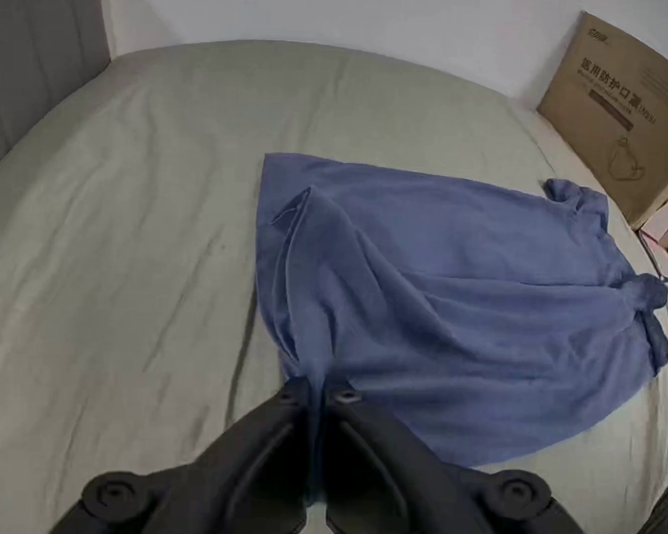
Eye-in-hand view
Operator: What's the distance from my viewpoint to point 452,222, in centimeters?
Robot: Point 452,222 appears at a camera distance of 26.8 cm.
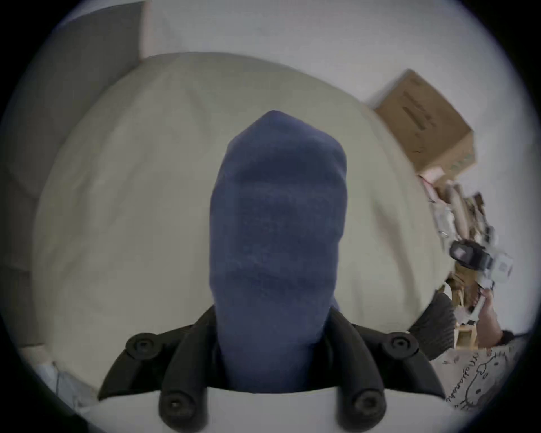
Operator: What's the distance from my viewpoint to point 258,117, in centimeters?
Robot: Point 258,117 appears at a camera distance of 31.5 cm.
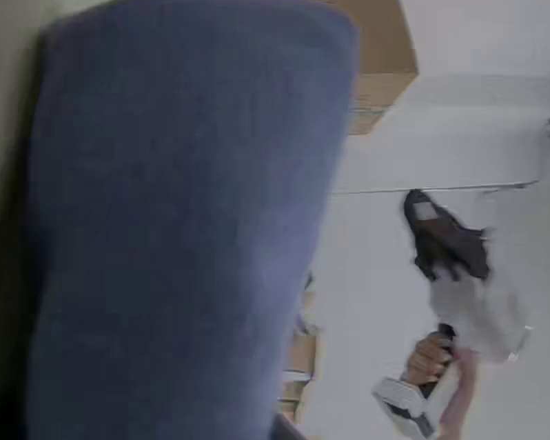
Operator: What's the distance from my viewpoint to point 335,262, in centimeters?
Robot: Point 335,262 appears at a camera distance of 338.0 cm.
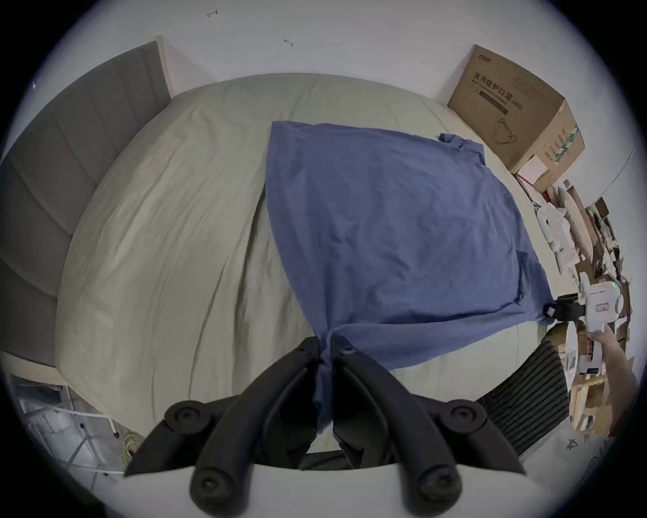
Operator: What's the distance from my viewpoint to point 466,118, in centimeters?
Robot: Point 466,118 appears at a camera distance of 64.6 cm.
